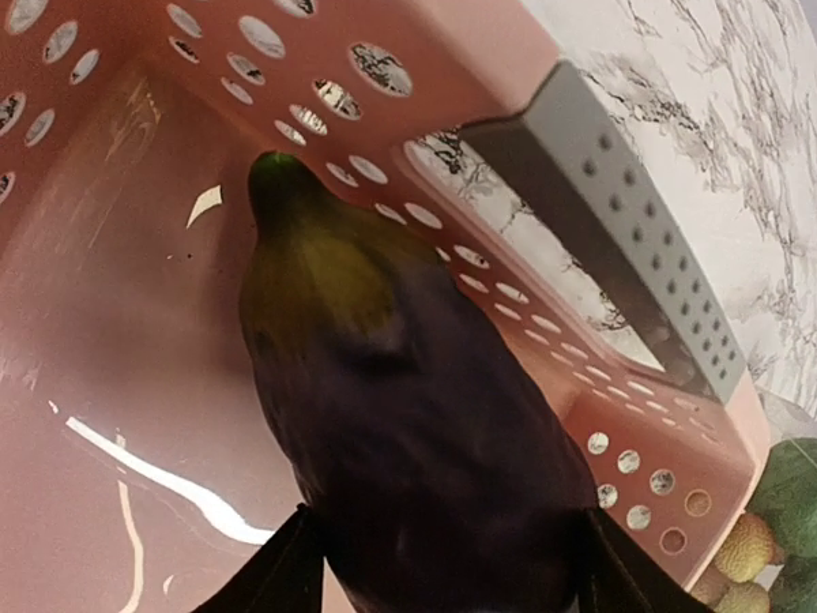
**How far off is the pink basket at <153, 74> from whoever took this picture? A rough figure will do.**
Roughly 9 cm.

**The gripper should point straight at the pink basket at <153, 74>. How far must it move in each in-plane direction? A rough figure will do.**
7 cm left, 10 cm up.

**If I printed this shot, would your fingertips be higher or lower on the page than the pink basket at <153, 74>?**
Lower.

